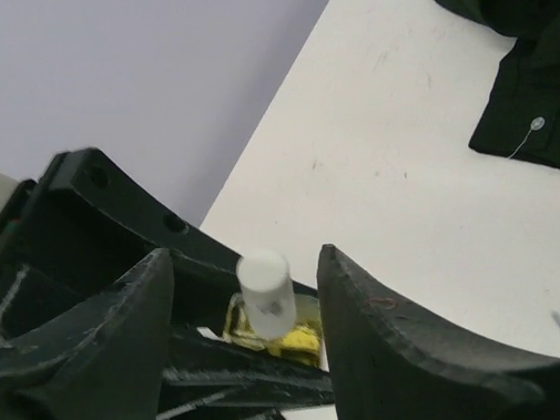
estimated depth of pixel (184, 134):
70.9 cm.
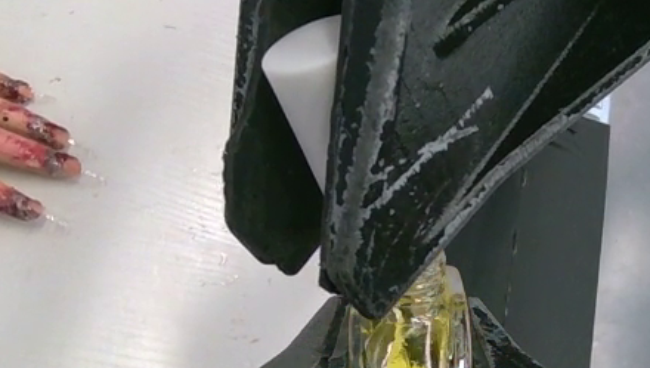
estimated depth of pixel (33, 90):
38.7 cm.
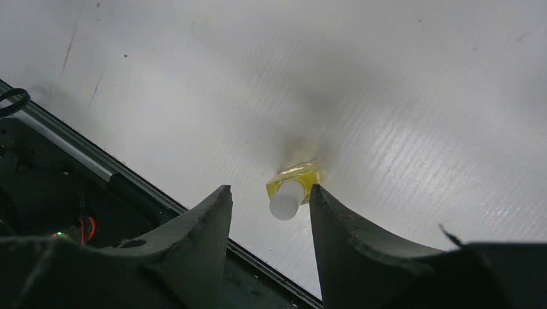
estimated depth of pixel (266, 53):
20.7 cm.
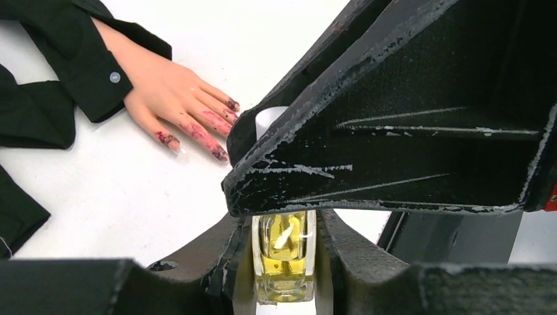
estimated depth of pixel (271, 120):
10.3 cm.
